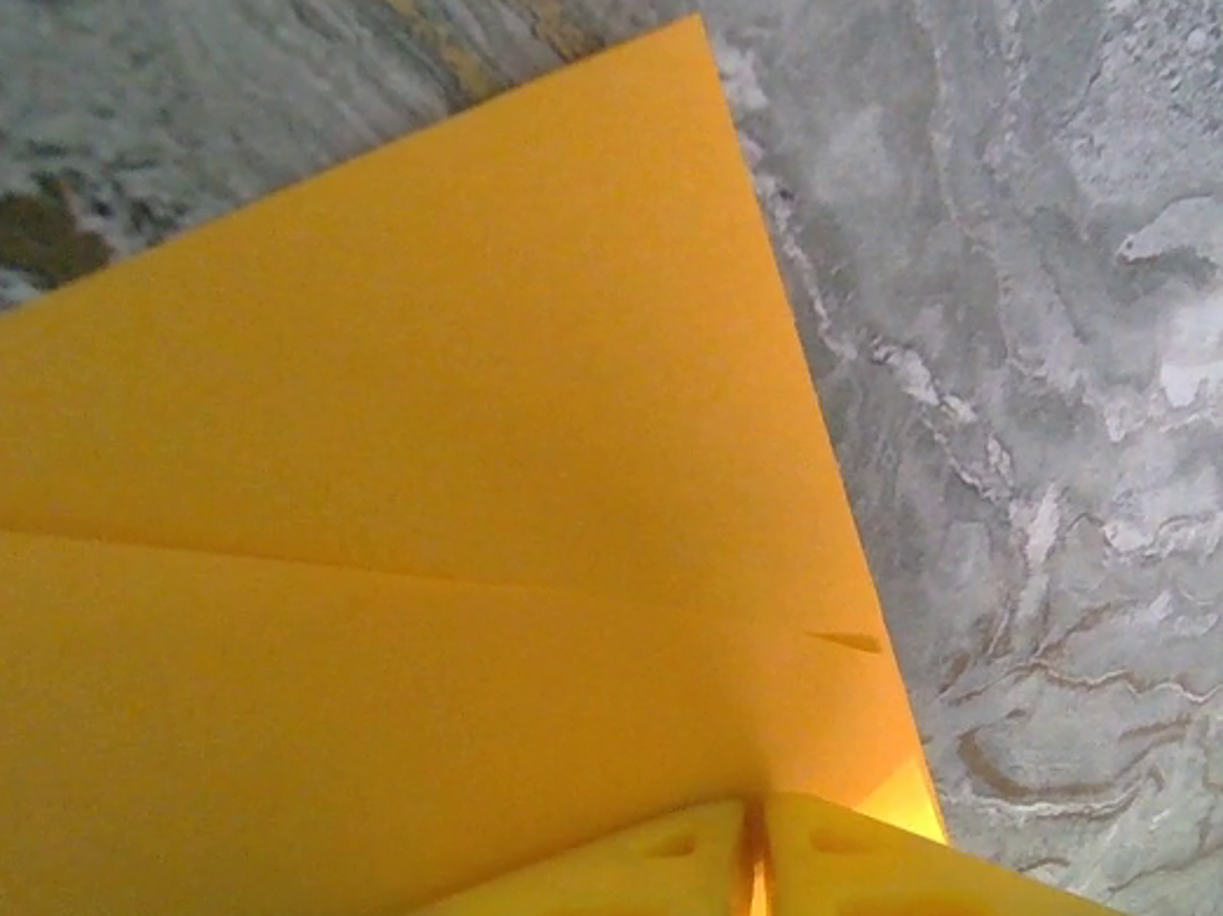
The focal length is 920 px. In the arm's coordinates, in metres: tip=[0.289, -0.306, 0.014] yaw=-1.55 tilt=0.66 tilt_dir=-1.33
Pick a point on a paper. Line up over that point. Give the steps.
Paper: pixel (415, 549)
Where the gripper would land: (741, 841)
Offset right in the image ≈ -0.029 m
Offset up in the image ≈ 0.039 m
Image right, in the arm's axes = (cos(yaw), sin(yaw)) = (cos(-1.55), sin(-1.55)) = (0.021, -1.000)
Image up, in the arm's axes = (-sin(yaw), cos(yaw)) = (1.000, 0.021)
Move = offset right · image right + offset up · image up = -0.029 · (0.021, -1.000) + 0.039 · (1.000, 0.021) = (0.038, 0.030) m
New position = tip + move = (0.289, -0.306) + (0.038, 0.030) = (0.327, -0.276) m
Length of the move = √(0.038² + 0.030²) = 0.048 m
Lined up before moving (within 0.02 m)? 0.048 ≥ 0.02, so no
